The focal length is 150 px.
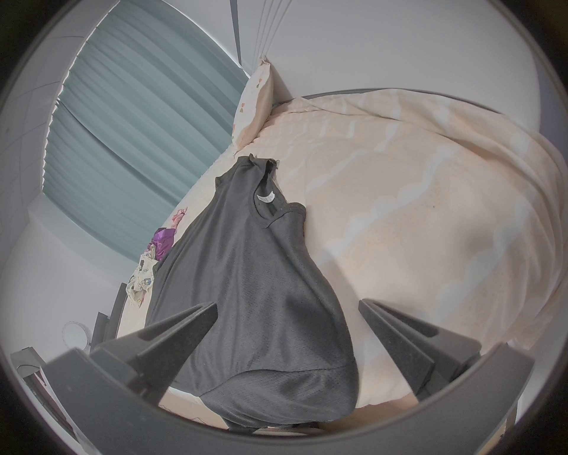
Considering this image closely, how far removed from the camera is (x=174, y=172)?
143.8 centimetres

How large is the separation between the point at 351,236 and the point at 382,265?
0.034 meters

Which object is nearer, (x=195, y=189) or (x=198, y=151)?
(x=195, y=189)

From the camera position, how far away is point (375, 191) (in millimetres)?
118

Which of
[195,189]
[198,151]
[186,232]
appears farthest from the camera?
[198,151]

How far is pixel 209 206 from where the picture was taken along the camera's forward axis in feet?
1.321

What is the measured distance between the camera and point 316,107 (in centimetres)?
34.5

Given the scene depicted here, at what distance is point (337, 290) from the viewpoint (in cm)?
10.0

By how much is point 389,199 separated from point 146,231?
2570 mm

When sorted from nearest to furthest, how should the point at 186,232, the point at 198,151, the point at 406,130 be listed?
the point at 406,130 → the point at 186,232 → the point at 198,151

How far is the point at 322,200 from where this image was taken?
15.2cm

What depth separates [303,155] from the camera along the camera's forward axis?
0.234 metres

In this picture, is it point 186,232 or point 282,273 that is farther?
point 186,232

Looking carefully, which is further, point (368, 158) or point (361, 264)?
point (368, 158)

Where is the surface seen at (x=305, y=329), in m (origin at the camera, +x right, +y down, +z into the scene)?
(0.015, 0.067, 0.090)

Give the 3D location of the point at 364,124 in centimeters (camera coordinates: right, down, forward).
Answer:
(11.5, -14.5, 17.5)

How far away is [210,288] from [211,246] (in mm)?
81

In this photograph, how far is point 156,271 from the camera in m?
0.449

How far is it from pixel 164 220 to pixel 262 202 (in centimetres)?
213.7

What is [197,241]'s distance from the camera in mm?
330

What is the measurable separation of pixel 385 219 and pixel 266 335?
128 millimetres

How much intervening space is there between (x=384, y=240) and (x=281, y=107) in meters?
0.802

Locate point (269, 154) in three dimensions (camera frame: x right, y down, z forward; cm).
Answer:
(-3.2, -17.9, 35.2)
